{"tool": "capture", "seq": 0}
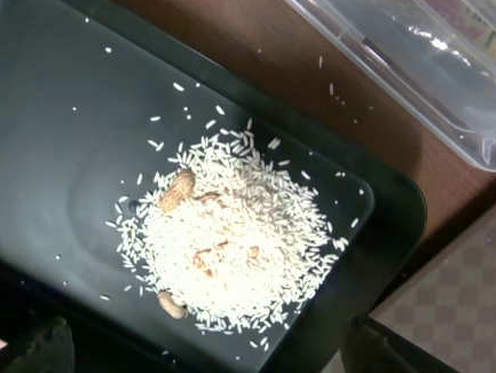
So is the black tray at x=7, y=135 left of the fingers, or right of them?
Left
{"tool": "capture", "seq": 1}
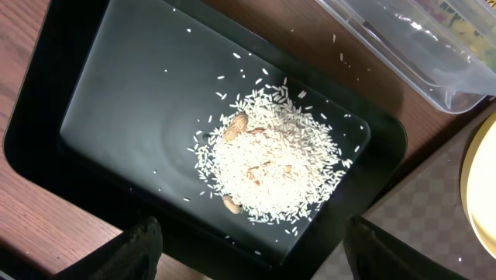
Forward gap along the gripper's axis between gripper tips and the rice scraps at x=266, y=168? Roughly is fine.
Approx. 12 cm
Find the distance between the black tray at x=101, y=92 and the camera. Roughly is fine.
Approx. 22 cm
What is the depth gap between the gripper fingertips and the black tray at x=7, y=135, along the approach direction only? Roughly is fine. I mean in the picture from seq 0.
Approx. 15 cm
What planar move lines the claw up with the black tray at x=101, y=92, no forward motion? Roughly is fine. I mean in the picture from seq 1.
13 cm left / 1 cm up
